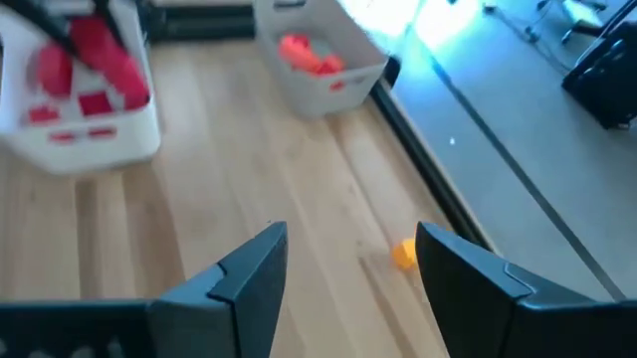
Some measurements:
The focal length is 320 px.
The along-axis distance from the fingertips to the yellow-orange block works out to 21.1 cm.
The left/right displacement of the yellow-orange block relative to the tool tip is 7.7 cm to the right.
